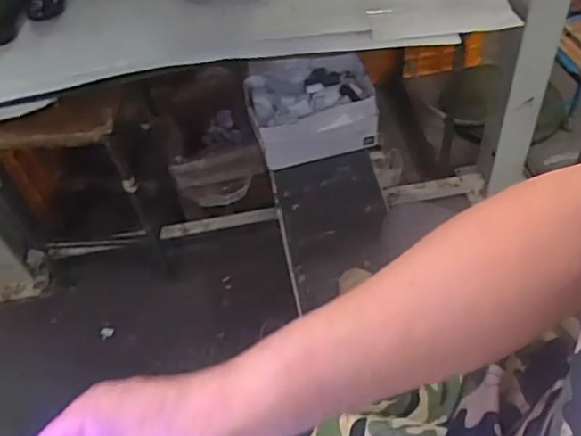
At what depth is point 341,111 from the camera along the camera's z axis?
137.7 cm

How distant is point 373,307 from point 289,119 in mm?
1059

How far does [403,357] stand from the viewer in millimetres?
364

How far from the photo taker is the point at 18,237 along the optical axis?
5.422 feet

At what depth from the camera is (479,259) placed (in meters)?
0.364

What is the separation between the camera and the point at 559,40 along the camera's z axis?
4.393 feet

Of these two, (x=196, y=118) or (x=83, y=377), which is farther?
(x=196, y=118)

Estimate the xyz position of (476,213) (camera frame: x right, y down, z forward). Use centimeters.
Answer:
(12.2, -0.3, 38.6)

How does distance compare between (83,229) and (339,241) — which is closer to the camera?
(339,241)

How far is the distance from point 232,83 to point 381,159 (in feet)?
1.689

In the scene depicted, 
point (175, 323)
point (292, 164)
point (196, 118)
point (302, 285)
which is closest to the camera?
point (302, 285)

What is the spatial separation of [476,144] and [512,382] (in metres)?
1.479

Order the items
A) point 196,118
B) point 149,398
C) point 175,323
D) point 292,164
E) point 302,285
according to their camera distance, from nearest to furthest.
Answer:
point 149,398 → point 302,285 → point 292,164 → point 175,323 → point 196,118

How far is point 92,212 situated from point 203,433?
165.8 cm

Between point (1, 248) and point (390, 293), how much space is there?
1.517m

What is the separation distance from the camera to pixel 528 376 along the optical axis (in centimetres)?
47.5

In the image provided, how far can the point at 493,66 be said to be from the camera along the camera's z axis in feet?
6.560

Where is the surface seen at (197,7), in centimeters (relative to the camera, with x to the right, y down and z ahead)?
(-20.0, -45.5, 128.1)

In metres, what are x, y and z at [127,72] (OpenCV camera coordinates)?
(-0.317, -0.286, 1.177)

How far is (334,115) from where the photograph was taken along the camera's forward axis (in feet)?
4.513

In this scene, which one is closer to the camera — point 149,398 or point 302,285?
point 149,398

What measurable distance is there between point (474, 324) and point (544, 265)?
2.20 inches

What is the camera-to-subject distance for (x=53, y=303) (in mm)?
1751
